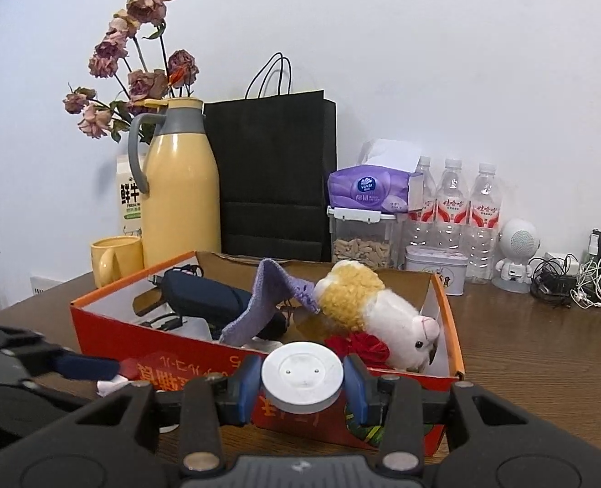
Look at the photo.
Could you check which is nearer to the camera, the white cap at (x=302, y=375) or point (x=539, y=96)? The white cap at (x=302, y=375).
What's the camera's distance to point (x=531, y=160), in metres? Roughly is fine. 0.54m.
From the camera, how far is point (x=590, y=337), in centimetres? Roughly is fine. 34cm.
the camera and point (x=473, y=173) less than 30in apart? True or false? True.
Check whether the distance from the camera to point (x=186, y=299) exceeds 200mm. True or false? True.
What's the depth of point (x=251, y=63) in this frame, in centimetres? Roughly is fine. 67cm.
